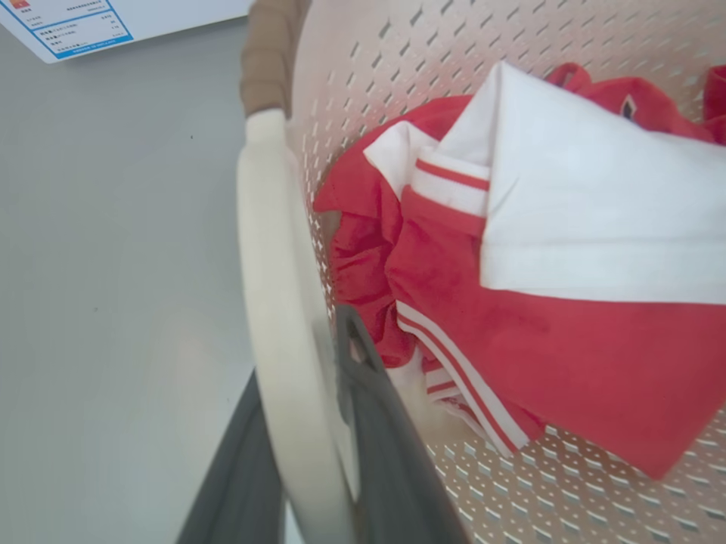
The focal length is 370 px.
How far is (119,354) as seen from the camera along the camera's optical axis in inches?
12.35

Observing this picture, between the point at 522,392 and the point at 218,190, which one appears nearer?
the point at 522,392

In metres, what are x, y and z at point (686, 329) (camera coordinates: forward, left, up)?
(0.135, -0.111, -0.020)

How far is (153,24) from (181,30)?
3.7 cm

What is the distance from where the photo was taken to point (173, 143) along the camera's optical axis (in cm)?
32.8

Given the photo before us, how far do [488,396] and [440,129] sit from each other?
0.366 feet

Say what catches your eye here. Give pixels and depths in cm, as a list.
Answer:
- blue-framed label (69, 23): 26.3 cm

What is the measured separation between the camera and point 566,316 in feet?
0.434

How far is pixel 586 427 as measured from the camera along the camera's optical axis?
0.457 feet

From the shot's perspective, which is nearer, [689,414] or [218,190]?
[689,414]

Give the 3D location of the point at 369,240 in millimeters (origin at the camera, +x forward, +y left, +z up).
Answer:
(178, -2, 15)

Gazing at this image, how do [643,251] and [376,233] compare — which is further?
[376,233]

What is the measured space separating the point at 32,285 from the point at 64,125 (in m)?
0.155

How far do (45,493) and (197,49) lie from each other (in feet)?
1.448

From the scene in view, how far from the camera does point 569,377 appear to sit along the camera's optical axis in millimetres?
136

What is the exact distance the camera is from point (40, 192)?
12.21 inches

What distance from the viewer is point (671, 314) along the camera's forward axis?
0.438 ft

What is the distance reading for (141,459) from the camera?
1.020ft
